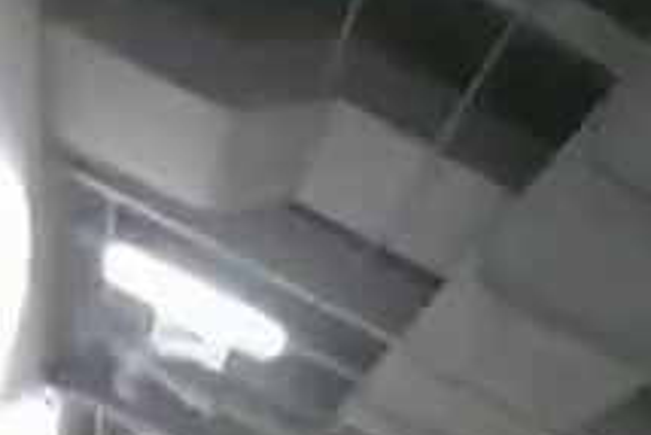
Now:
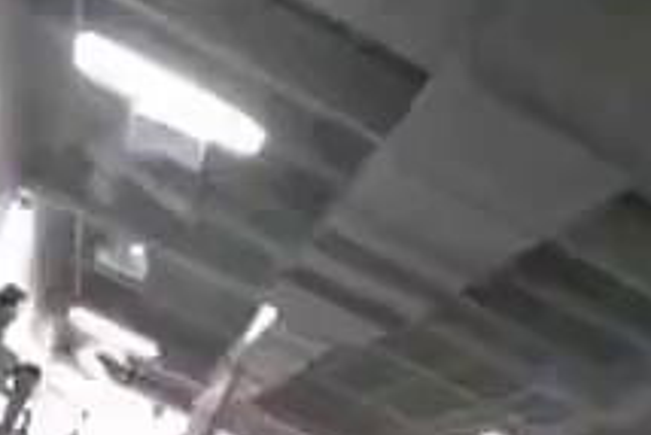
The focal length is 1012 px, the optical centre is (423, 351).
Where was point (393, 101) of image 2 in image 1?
[410, 305]
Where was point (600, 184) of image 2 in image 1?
[614, 381]
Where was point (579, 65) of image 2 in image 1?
[588, 275]
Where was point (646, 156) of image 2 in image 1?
out of view
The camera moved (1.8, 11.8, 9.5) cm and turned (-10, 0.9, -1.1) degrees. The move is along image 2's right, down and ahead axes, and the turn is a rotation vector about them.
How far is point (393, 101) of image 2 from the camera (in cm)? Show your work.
Same point in image 1: (410, 305)
Lens distortion: small
Corrected for the turn = (410, 305) rotated by (10, -0.9, 1.1) degrees = (396, 124)
Shift in y = 124 - 101 = 23 px
Pixels from centre = 124 - 351 = -227 px
Depth = (focal length * move down - pixels from centre * move ahead) / shift = (1012 * 11.8 - (-227) * 9.5) / 23 = (11941.6 - (-2156.5)) / 23 = 14098.1 / 23 = 613.0 cm
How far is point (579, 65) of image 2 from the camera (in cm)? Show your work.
Same point in image 1: (588, 275)
Lens distortion: small
Corrected for the turn = (588, 275) rotated by (10, -0.9, 1.1) degrees = (579, 97)
Shift in y = 97 - 65 = 32 px
Pixels from centre = 97 - 351 = -254 px
Depth = (focal length * move down - pixels from centre * move ahead) / shift = (1012 * 11.8 - (-254) * 9.5) / 32 = (11941.6 - (-2413)) / 32 = 14354.6 / 32 = 448.6 cm
